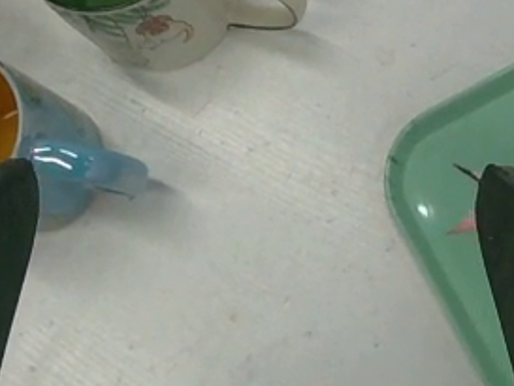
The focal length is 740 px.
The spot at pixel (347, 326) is 0.0 cm above the table.
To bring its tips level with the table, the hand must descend 28.9 cm.
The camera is 43.6 cm above the table.
